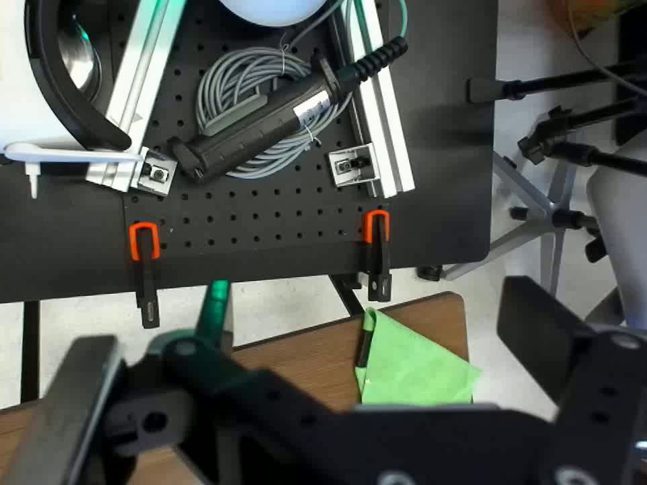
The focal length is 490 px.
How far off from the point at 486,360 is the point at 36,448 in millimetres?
1671

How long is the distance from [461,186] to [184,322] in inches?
35.35

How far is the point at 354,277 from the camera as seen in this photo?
27.17 inches

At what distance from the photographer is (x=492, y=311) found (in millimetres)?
1592

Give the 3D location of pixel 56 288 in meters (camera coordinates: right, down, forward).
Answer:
(-0.277, 0.048, 0.494)

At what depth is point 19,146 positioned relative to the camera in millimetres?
354

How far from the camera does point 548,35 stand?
1460 mm

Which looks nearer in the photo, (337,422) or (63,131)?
(337,422)

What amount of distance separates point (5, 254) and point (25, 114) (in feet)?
0.652

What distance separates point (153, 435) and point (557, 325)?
0.345ft

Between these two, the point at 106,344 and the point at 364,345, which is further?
the point at 364,345

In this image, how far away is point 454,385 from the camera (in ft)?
2.243

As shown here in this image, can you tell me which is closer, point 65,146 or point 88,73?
point 65,146

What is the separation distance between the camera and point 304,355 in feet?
1.991

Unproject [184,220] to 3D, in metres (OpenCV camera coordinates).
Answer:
(-0.151, -0.024, 0.526)

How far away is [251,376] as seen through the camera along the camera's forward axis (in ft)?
0.313

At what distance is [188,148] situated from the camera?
474mm
